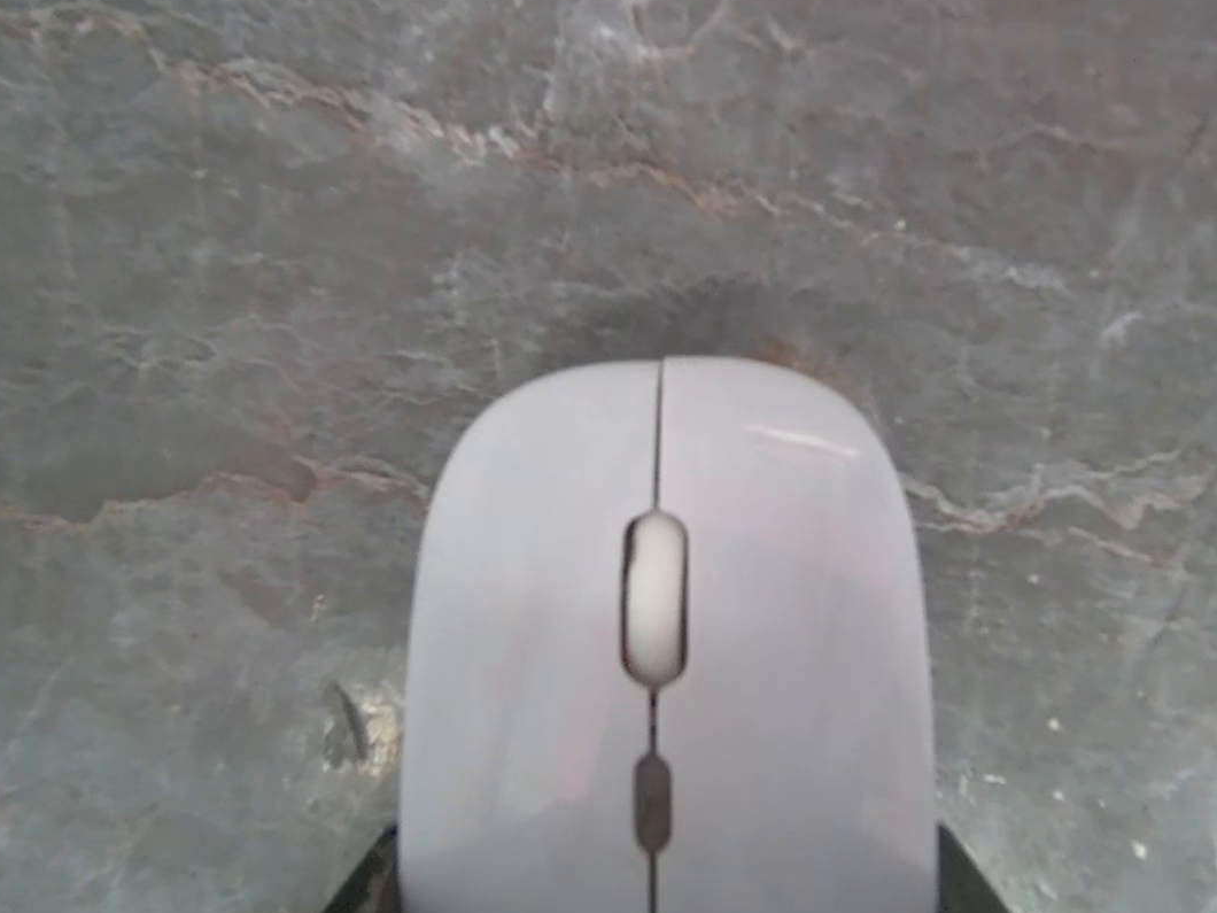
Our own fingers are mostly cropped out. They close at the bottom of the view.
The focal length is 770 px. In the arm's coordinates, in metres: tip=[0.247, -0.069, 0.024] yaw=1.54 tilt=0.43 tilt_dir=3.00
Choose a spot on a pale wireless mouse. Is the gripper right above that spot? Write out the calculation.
Pale wireless mouse: at (667, 830)
Where the gripper would land: (660, 883)
Error right in the picture: about 0.001 m
Error up in the picture: about 0.015 m
Picture right, in the arm's axes = (cos(yaw), sin(yaw)) = (cos(1.54), sin(1.54)) = (0.031, 1.000)
Picture up, in the arm's axes = (-sin(yaw), cos(yaw)) = (-1.000, 0.031)
Move = error right * picture right + error up * picture up = 0.001 * (0.031, 1.000) + 0.015 * (-1.000, 0.031) = (-0.015, 0.001) m
New position = tip + move = (0.247, -0.069) + (-0.015, 0.001) = (0.232, -0.068) m
Distance to move = sqrt((-0.015)^2 + 0.001^2) = 0.015 m
Lined up (within 0.02 m)? 0.015 < 0.02, so yes
